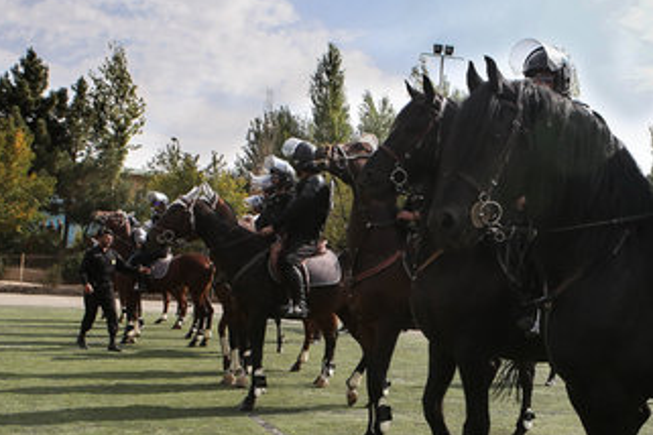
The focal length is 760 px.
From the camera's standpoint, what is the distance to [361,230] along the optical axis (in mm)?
8051

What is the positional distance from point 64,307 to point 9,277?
1686 cm

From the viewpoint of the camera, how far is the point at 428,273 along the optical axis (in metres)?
5.98

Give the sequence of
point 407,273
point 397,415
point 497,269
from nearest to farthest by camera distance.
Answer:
point 497,269 < point 407,273 < point 397,415

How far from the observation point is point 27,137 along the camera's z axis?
49428 mm

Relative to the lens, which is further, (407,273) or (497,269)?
(407,273)

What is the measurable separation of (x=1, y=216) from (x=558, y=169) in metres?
44.9

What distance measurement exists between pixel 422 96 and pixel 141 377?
7722mm

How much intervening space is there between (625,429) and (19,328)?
64.0ft

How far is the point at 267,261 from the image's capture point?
34.1ft

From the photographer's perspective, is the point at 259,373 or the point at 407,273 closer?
the point at 407,273

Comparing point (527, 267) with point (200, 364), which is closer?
point (527, 267)

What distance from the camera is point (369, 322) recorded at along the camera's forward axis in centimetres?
854

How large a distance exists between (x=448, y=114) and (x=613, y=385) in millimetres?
1896

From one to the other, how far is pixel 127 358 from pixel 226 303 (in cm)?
305

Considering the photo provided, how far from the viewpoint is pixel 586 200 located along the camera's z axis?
3912mm

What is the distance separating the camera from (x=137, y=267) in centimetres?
1571

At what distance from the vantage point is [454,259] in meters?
5.92

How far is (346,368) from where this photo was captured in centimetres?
1430

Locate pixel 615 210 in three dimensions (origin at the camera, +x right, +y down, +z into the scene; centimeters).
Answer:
(152, -4, 387)

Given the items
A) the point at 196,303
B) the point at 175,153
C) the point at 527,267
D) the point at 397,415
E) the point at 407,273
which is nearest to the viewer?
the point at 527,267

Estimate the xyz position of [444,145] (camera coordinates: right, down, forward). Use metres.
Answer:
(0.62, -0.38, 3.93)

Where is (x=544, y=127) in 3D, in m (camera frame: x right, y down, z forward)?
(1.14, -0.48, 3.90)
